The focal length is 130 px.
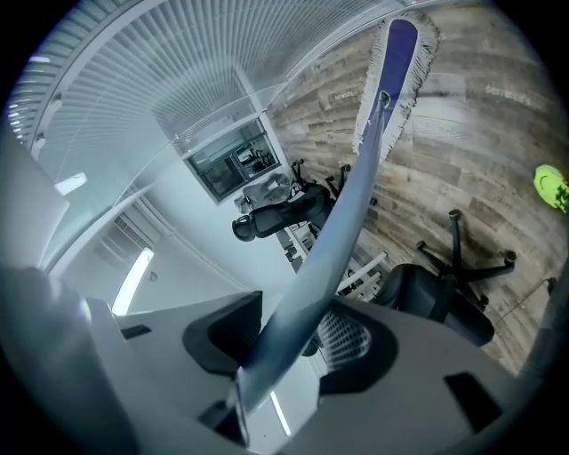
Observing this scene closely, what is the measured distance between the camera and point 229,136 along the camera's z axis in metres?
2.44

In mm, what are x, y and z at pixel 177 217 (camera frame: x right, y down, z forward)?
(-2525, -300, 2548)

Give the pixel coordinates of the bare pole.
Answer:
(329, 240)

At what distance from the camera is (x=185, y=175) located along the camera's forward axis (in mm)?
2235

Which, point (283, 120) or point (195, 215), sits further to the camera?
point (195, 215)

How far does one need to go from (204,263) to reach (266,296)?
3013mm

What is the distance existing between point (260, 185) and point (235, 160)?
1305 mm

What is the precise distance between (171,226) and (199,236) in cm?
73.9

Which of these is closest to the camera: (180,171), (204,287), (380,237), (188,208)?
(380,237)

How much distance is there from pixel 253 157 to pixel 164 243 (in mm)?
2949

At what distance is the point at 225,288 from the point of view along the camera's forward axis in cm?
388.5

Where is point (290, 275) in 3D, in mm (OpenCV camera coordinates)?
(95, 1695, 4919)

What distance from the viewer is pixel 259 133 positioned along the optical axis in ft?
8.66

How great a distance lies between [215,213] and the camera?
2891 millimetres

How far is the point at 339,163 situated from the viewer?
131.7cm

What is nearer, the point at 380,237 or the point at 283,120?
the point at 380,237

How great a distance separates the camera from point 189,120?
5.582 ft

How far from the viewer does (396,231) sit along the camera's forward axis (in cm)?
103.6
